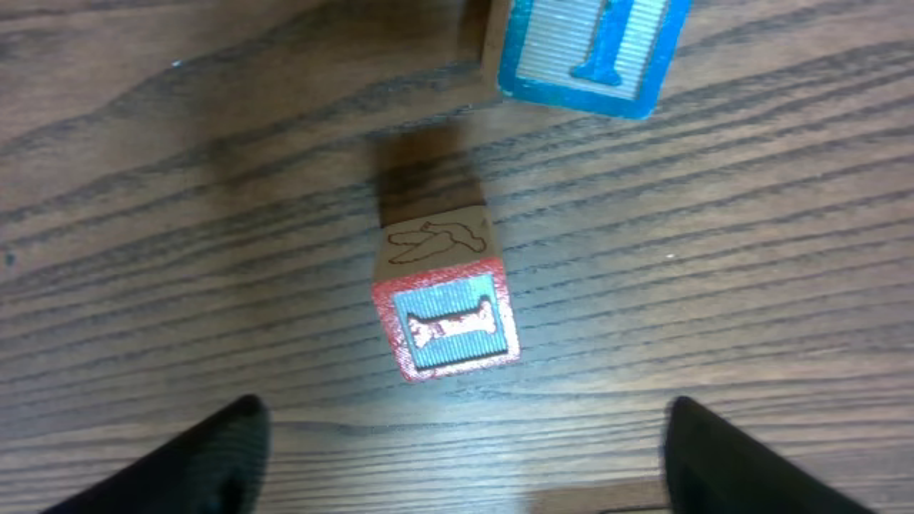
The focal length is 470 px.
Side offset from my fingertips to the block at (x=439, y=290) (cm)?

The left/right gap between the gripper fingers and the block at (x=439, y=290) measures 0.3cm left.

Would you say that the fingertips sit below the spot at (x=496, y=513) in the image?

No.

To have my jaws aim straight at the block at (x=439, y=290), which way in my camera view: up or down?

Going by the hand-eye camera, the hand must shift toward the block at (x=439, y=290) up.

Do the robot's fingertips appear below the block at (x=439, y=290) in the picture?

Yes.

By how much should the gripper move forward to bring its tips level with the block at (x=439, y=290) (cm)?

Counting only the direction the gripper points, the block at (x=439, y=290) is ahead of the jaw tips by 1.9cm.

